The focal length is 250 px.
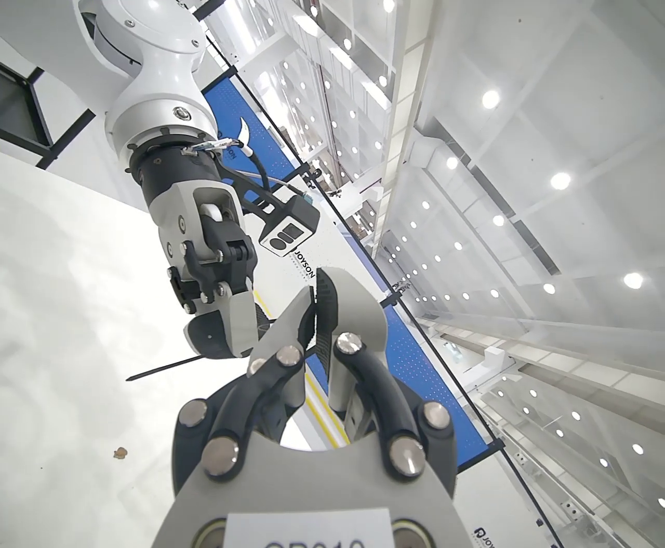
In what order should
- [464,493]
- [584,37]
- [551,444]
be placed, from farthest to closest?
[551,444]
[584,37]
[464,493]

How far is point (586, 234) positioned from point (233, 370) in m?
4.792

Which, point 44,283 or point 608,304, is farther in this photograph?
point 608,304

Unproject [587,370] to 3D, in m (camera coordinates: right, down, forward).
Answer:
(4.156, 1.601, 3.811)

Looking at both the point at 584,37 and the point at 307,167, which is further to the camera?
the point at 584,37

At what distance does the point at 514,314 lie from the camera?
5.677 metres

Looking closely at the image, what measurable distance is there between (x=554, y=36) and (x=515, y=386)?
6.086 meters

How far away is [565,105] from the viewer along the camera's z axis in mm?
2719

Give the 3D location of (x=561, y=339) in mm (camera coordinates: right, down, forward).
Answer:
(4384, 1300, 4567)

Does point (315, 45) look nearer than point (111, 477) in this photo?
No

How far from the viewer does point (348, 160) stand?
645.8cm

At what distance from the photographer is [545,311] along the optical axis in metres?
4.799

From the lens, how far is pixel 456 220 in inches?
215.20

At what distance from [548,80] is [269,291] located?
3.912 metres

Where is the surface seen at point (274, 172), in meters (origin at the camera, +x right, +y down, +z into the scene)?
(-0.373, -0.689, 1.823)

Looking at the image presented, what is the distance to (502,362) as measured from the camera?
17.839 ft

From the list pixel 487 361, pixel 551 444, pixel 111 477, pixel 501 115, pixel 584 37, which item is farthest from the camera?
pixel 487 361

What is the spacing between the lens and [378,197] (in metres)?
5.906

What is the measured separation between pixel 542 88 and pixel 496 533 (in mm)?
4410

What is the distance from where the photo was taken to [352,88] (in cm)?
473.1

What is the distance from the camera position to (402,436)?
0.064 metres

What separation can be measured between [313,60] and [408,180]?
319.1 cm

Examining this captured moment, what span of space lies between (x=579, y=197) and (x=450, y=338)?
15.634 ft
